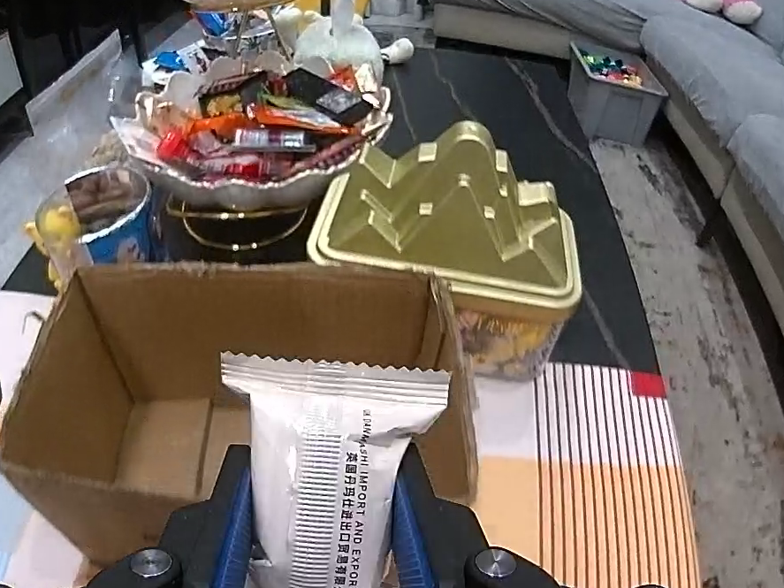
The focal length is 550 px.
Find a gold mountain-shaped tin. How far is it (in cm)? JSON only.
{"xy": [447, 209], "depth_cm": 36.1}
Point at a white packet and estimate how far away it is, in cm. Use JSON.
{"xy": [330, 428], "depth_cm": 10.9}
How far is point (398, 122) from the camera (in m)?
0.735
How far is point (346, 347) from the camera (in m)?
0.360
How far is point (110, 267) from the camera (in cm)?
32.4
